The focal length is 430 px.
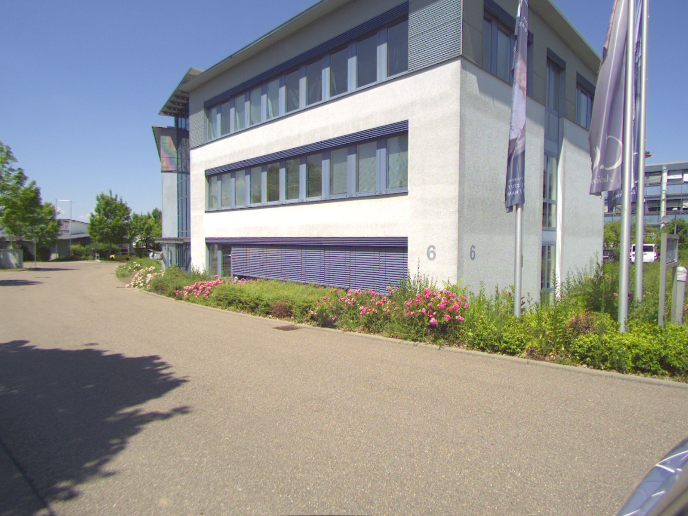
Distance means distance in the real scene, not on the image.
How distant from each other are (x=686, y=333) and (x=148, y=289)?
17.5 metres

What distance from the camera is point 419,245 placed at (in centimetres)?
1198

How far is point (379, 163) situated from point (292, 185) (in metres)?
4.47

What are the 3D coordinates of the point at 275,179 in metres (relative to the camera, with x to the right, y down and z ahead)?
(-3.12, -3.46, 19.28)

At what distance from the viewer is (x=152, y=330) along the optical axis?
8.43 meters

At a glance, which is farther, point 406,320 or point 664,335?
point 406,320

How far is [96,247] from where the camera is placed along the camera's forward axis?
6396 centimetres

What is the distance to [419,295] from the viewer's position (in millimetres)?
8931

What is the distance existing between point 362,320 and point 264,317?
9.17 ft

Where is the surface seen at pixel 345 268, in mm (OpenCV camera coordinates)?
(48, 323, 14200)

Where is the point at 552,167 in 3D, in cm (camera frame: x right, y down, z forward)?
(787, -329, 1645)

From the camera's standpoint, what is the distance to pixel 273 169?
1914 centimetres

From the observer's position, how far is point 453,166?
11.2 metres

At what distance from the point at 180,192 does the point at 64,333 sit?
22.9 metres

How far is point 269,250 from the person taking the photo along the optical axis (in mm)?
17196

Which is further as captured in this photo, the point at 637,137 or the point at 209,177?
the point at 209,177

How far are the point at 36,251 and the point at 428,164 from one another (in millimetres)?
59465

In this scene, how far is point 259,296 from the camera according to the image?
1085cm

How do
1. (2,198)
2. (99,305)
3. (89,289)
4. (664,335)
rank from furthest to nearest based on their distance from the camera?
(2,198)
(89,289)
(99,305)
(664,335)

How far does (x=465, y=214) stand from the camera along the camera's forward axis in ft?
37.1

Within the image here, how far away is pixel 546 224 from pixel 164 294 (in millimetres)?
14131

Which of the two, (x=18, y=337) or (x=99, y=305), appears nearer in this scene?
(x=18, y=337)

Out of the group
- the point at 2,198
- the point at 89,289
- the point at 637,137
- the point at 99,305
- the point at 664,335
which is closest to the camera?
the point at 664,335
